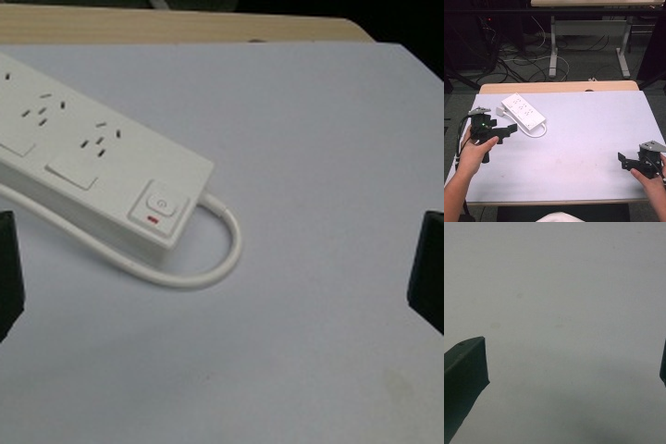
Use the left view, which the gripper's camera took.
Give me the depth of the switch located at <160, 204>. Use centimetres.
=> 24.7cm
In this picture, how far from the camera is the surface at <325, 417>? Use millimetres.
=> 236mm
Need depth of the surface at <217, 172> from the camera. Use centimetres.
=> 32.0cm
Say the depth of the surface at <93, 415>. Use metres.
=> 0.191m
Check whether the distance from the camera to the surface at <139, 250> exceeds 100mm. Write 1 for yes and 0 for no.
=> 1
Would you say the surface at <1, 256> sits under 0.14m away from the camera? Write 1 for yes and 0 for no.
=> 1
